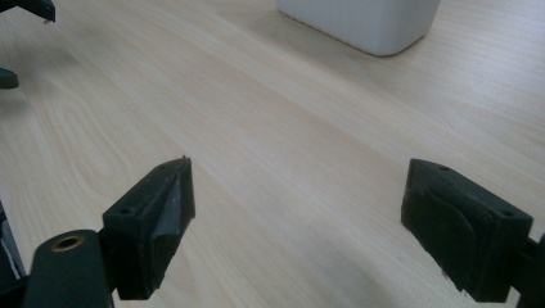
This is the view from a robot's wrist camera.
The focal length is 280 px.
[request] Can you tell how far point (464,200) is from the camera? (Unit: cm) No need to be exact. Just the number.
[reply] 7
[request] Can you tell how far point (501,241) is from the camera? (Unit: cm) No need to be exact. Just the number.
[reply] 6
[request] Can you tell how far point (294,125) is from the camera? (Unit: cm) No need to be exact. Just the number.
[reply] 19
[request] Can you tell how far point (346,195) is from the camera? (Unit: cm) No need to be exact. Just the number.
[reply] 16
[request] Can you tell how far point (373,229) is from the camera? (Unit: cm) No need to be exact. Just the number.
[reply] 15
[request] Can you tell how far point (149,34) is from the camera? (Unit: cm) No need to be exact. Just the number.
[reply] 30
